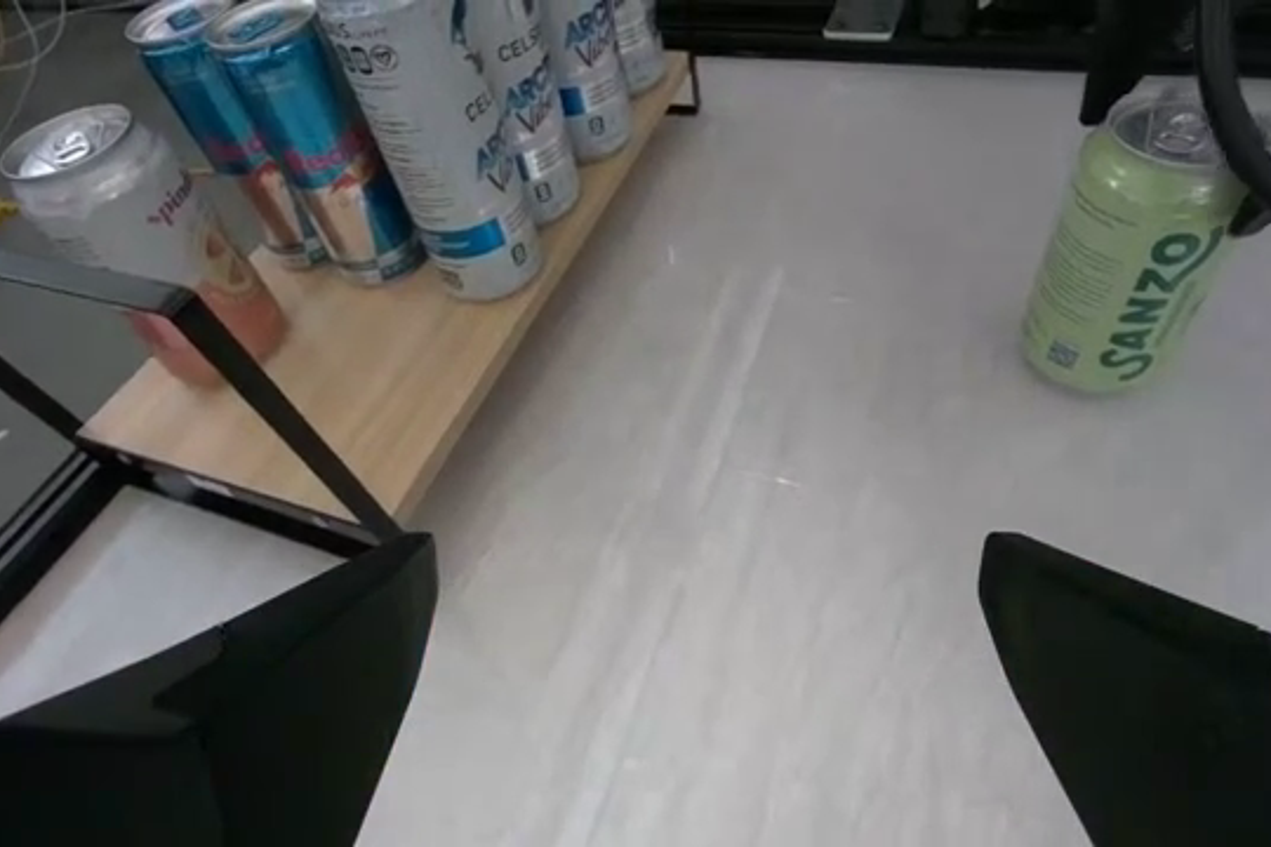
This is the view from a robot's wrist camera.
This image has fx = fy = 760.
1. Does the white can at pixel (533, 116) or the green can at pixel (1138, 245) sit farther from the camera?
The white can
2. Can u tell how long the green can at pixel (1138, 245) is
Around 4.7 in
